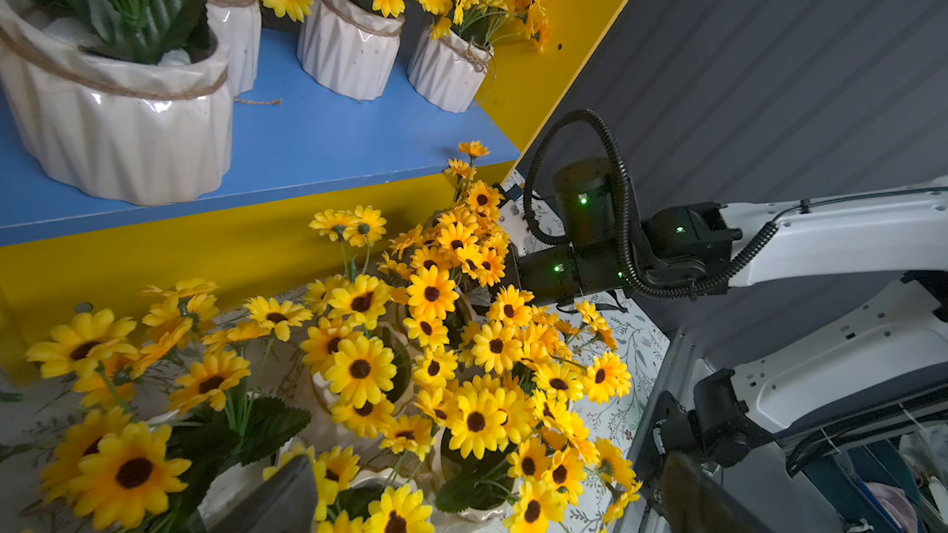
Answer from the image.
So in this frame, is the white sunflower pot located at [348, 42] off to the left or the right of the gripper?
Left

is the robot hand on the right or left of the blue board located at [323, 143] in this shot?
Right

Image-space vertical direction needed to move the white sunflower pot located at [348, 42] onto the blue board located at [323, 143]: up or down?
Down

